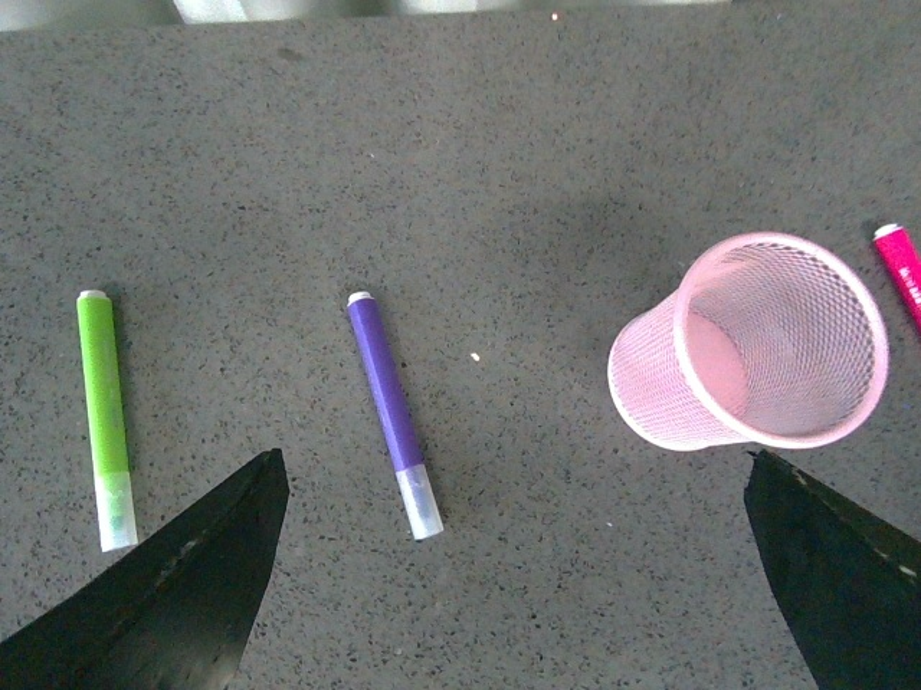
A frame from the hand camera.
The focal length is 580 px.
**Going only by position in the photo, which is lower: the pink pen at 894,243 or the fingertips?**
the fingertips

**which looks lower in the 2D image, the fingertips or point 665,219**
the fingertips

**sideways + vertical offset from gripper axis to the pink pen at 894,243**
right: 26 centimeters / down: 5 centimeters

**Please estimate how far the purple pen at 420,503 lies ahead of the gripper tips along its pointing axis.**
about 13 centimeters

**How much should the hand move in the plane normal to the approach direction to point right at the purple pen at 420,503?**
left: 3 centimeters / down: 14 centimeters

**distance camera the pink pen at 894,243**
about 35 centimeters

